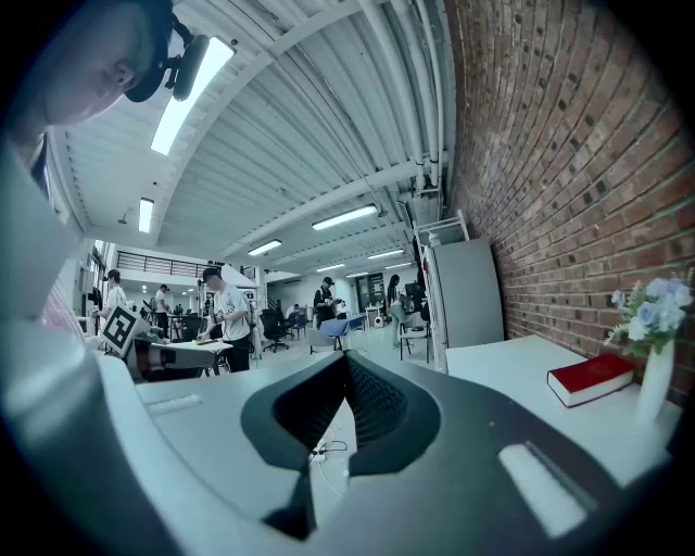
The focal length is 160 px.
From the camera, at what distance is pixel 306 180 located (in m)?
2.265

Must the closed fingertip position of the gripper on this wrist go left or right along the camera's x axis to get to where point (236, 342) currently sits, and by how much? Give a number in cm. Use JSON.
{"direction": "left", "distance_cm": 132.5}

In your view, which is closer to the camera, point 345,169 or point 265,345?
point 345,169

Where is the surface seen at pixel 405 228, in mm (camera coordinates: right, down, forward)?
(1465, -1129, 4009)

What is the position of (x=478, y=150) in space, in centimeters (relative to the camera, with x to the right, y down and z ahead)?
(101.8, -95.8, 90.4)

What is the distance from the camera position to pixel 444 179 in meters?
2.108

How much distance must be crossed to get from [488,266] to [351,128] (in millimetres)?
1965

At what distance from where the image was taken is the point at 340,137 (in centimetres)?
158.5

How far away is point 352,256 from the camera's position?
512.2cm

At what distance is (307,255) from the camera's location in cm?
488.6

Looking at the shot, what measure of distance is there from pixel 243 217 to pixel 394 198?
301.1 centimetres

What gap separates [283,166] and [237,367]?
8.763ft

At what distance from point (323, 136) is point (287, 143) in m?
0.439

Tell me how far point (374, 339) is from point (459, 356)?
12.185 feet

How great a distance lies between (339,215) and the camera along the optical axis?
268.9 centimetres

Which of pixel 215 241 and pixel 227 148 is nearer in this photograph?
pixel 227 148

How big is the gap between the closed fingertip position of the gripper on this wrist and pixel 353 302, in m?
5.564

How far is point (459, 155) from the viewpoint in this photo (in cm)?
129.6

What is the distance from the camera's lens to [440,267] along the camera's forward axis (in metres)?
1.292

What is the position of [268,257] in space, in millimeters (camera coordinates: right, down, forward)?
(-2674, -494, 5192)

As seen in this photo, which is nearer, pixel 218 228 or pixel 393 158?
pixel 393 158

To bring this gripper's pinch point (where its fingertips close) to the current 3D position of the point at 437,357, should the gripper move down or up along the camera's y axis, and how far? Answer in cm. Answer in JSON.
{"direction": "down", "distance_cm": 94.1}

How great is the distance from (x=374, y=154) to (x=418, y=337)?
9.164ft

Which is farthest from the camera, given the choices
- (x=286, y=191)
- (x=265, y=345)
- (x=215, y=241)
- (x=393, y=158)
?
(x=265, y=345)

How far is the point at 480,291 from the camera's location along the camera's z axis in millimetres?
1135

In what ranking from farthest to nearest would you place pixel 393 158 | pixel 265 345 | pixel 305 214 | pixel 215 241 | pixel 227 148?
pixel 265 345, pixel 215 241, pixel 305 214, pixel 393 158, pixel 227 148

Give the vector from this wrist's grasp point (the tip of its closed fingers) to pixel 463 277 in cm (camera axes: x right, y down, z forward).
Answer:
(96.3, -1.2, 110.1)
